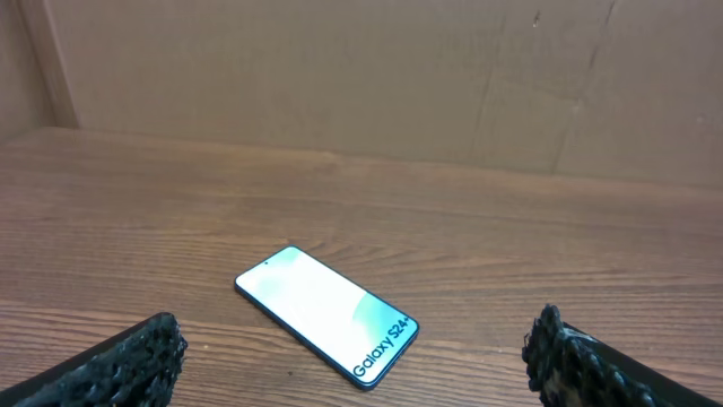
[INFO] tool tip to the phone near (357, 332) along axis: 14 cm
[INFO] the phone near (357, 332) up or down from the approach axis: down
